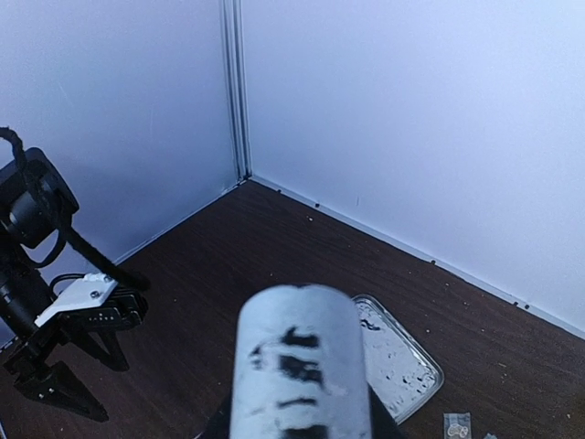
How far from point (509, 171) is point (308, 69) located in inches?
14.97

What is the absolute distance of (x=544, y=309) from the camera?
0.421 metres

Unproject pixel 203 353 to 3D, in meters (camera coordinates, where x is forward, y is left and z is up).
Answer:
(0.388, 0.129, -0.188)

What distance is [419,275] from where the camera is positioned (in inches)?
19.69

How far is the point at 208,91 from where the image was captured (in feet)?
1.956

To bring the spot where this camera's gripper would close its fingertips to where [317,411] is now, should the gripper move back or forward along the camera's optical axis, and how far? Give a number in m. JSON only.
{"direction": "back", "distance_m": 0.033}

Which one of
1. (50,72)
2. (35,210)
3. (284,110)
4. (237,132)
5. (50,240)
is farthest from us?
(237,132)

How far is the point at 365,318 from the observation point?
433 millimetres

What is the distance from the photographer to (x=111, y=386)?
0.330m

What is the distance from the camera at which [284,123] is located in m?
0.619

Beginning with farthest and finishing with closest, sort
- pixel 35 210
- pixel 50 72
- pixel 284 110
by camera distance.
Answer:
pixel 284 110 → pixel 50 72 → pixel 35 210

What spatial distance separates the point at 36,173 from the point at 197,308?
32.2cm

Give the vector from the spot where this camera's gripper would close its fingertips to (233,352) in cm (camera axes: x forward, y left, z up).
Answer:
(30.0, 8.9, -13.0)

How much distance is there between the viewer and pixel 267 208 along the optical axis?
64.1cm

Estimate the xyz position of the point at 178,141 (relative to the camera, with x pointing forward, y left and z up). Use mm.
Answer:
(588, 241, 154)

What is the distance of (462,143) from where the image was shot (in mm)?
413

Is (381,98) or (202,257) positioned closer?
(381,98)

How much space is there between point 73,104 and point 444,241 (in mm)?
671

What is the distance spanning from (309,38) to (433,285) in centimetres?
47.7

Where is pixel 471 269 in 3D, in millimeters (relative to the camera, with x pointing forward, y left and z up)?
(498, -316, -94)

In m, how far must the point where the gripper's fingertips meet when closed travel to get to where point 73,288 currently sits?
0.215

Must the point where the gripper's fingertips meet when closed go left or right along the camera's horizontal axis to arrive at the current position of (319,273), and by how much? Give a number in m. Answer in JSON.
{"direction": "right", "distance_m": 0.035}

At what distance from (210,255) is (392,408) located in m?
0.384

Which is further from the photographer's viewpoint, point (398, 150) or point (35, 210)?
point (398, 150)

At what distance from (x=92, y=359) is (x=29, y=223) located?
0.286 meters

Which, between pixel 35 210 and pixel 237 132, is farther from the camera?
pixel 237 132

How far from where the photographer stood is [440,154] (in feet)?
1.462
